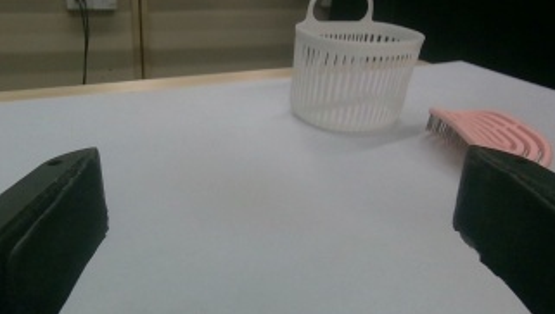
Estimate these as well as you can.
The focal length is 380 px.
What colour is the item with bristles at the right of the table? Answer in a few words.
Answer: Light pink
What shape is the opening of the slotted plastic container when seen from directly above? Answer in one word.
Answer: Round
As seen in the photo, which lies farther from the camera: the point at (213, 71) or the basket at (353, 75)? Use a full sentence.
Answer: Of the point at (213, 71) and the basket at (353, 75), the one farther from the camera is the point at (213, 71).
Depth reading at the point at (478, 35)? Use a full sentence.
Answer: The distance between the camera and the point at (478, 35) comes out to 1055 millimeters.
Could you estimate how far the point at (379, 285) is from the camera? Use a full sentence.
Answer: The distance between the lens and the point at (379, 285) is 223 millimeters.
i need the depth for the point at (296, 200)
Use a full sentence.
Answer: The estimated depth of the point at (296, 200) from the camera is 281 millimeters.
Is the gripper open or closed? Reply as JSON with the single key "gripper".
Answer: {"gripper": "open"}
